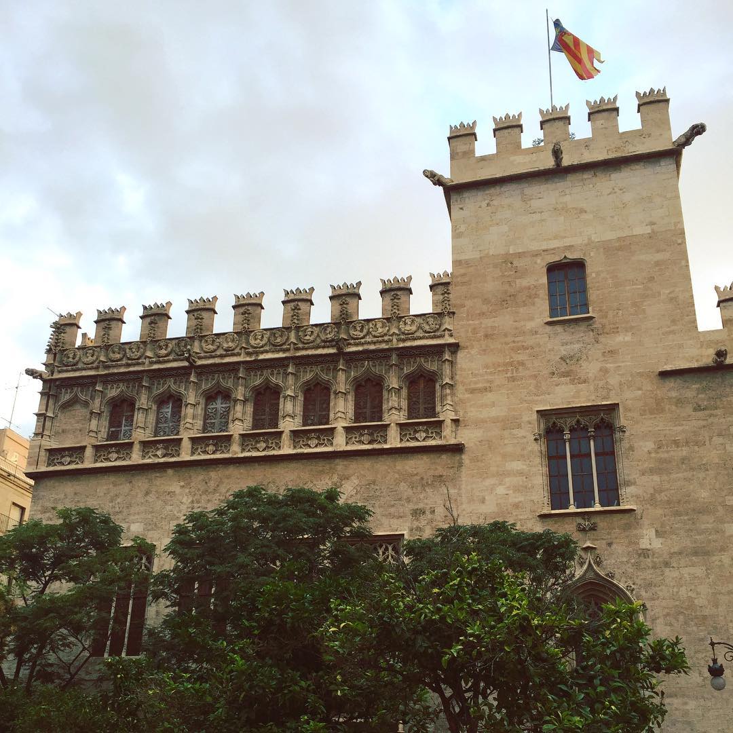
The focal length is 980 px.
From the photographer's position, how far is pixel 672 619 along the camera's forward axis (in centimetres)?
2136

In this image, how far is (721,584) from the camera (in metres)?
21.5

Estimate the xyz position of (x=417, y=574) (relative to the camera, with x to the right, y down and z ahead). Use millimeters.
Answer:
(963, 3910, 18328)

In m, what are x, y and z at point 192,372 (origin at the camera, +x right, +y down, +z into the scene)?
(-4.88, 0.16, 27.34)

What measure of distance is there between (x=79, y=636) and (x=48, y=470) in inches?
210

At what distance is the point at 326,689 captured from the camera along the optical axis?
14.8 metres

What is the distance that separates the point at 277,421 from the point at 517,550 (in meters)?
8.67

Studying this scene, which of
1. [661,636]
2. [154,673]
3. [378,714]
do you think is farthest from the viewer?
[661,636]

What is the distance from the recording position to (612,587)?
2197 centimetres

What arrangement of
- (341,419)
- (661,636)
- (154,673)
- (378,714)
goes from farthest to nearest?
(341,419), (661,636), (154,673), (378,714)

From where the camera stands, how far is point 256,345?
89.7ft

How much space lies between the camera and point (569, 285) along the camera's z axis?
84.9 ft

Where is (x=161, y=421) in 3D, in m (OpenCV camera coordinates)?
(-5.74, 1.55, 27.27)

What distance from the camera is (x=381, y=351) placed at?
26172 mm

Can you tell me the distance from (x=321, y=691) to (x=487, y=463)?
1025 cm

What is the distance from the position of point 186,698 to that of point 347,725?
257cm

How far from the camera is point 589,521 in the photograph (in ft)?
74.3

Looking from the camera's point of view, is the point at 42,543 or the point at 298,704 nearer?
the point at 298,704

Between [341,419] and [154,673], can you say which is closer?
[154,673]

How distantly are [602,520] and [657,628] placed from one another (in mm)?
2669

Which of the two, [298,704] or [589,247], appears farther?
[589,247]

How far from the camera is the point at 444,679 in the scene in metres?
14.4

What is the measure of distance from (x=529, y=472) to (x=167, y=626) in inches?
376
